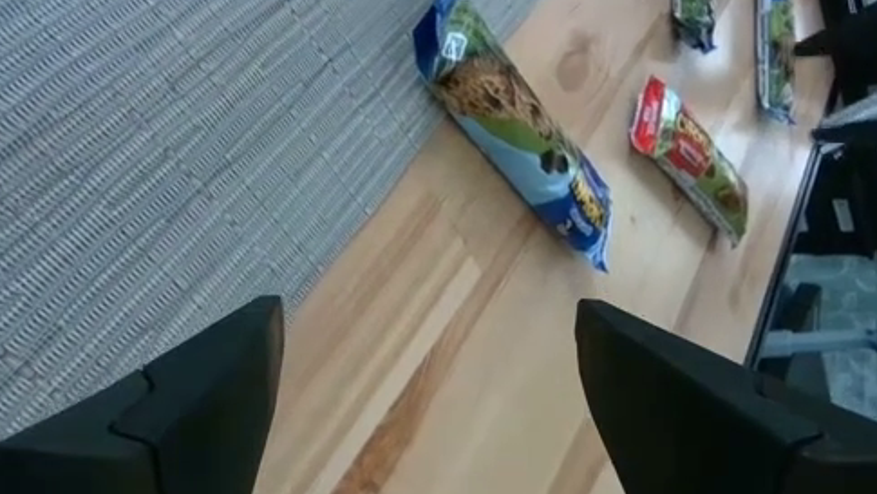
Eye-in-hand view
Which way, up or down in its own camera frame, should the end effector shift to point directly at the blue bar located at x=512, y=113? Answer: up
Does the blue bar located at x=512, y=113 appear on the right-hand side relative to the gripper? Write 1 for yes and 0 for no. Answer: 1
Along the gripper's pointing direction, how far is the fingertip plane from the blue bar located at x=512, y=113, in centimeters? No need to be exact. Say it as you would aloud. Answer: ten centimetres
